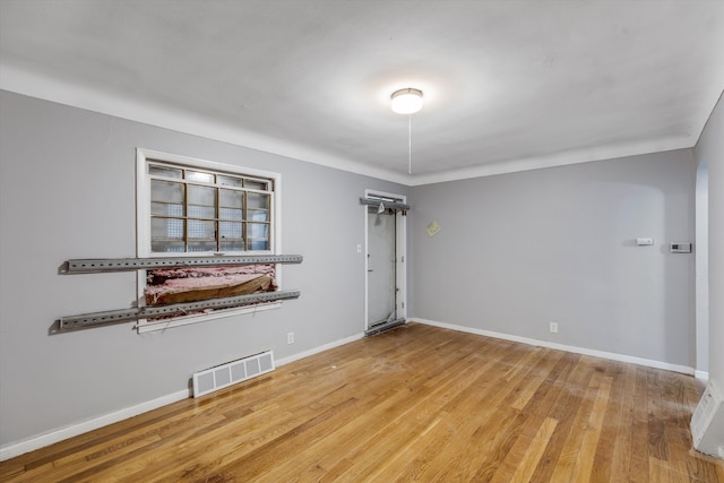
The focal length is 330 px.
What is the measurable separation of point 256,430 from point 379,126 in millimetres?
2812

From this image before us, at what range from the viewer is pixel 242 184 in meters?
3.45

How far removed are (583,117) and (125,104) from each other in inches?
151

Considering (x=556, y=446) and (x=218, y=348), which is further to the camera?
(x=218, y=348)

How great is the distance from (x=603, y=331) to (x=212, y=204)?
464 cm

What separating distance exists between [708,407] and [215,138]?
4.48 m

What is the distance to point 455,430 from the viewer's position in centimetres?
243

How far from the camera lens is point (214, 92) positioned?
2.47 m

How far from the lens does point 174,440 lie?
7.55ft

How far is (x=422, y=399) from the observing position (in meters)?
2.89

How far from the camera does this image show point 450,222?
5223mm

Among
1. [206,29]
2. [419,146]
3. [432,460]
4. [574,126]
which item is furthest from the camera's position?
[419,146]

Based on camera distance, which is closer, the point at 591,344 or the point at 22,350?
the point at 22,350

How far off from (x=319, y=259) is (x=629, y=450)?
10.7 ft

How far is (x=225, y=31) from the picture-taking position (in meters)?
1.76

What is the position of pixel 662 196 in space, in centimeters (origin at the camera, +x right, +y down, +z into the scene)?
(326, -49, 356)

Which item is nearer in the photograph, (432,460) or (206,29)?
(206,29)

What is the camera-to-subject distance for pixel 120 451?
218 cm

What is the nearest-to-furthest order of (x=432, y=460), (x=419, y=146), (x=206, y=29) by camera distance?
(x=206, y=29), (x=432, y=460), (x=419, y=146)

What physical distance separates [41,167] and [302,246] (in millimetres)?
2326

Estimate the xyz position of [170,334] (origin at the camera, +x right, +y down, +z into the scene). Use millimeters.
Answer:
(-1667, 807, 2854)

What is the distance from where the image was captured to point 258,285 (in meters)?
3.46

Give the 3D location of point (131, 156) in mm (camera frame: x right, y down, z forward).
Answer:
(-1860, -686, 2652)
